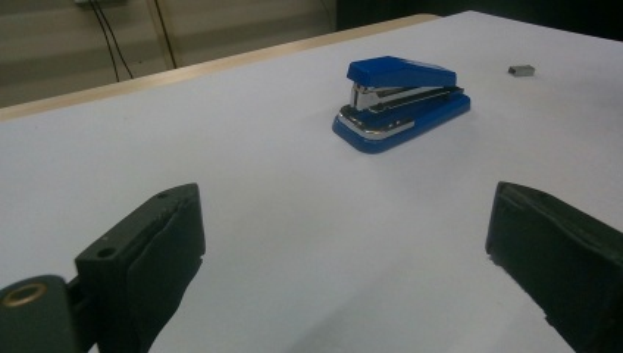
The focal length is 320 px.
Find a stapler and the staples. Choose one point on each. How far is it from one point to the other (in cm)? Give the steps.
Stapler: at (400, 102), depth ≈ 26.4 cm
Staples: at (522, 69), depth ≈ 36.0 cm
Gap in the image plane ≈ 17.7 cm
Depth gap = 36.0 - 26.4 = 9.6 cm
Total distance = √(gap in the image plane² + depth gap²) = √(17.7² + 9.6²) = 20.1 cm
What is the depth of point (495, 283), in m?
0.166
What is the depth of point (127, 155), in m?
0.258
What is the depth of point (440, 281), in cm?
16.7
